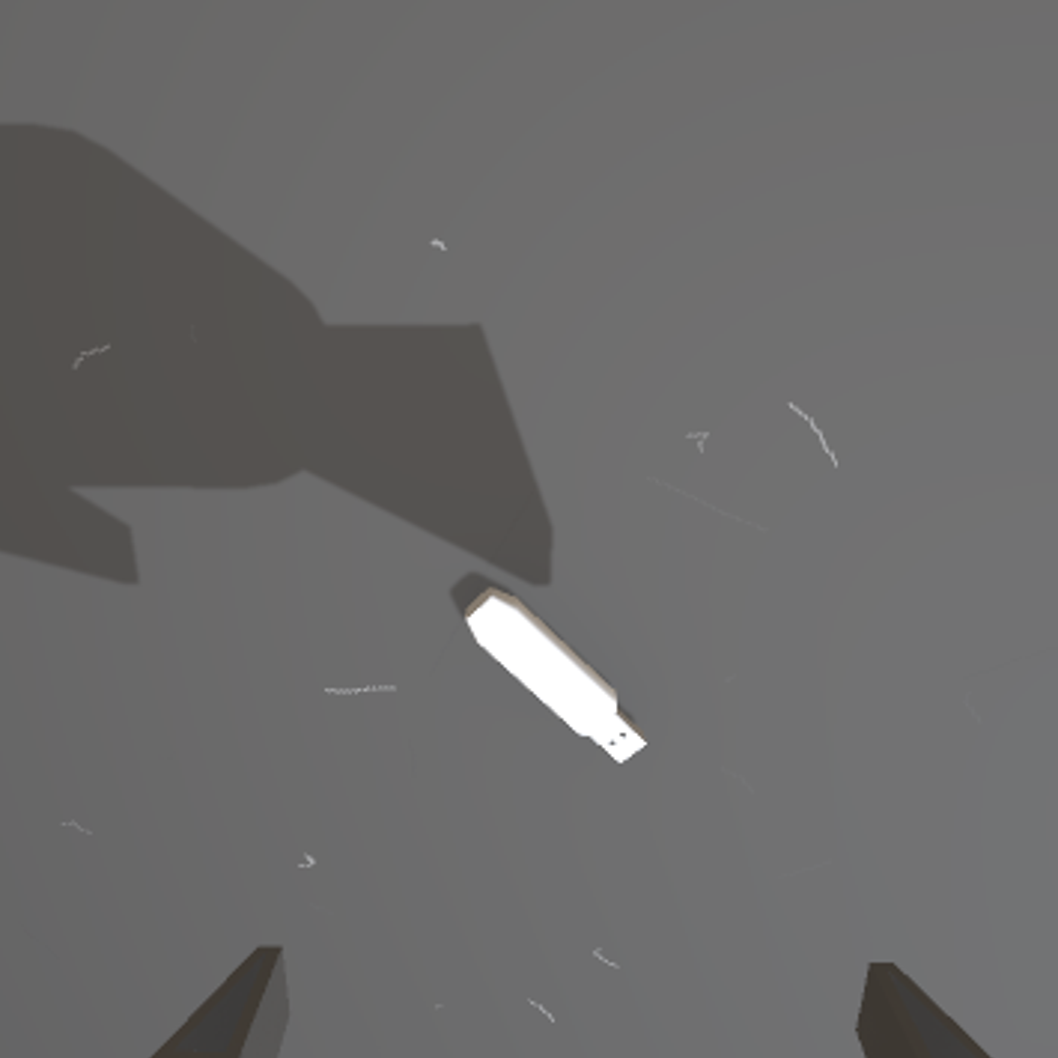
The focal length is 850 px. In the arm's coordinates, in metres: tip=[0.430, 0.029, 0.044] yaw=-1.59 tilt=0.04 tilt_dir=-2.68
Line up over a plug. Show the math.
Plug: at (552, 672)
Where the gripper would land: (554, 699)
Offset right in the picture ≈ -0.001 m
Offset up in the picture ≈ 0.007 m
Picture right, in the arm's axes = (cos(yaw), sin(yaw)) = (cos(-1.59), sin(-1.59)) = (-0.019, -1.000)
Picture up, in the arm's axes = (-sin(yaw), cos(yaw)) = (1.000, -0.019)
Move = offset right × picture right + offset up × picture up = -0.001 × (-0.019, -1.000) + 0.007 × (1.000, -0.019) = (0.007, 0.001) m
Target = tip + move = (0.430, 0.029) + (0.007, 0.001) = (0.437, 0.030) m
Distance to move = √(0.007² + 0.001²) = 0.007 m
Lined up before moving (within 0.02 m)? 0.007 < 0.02, so yes
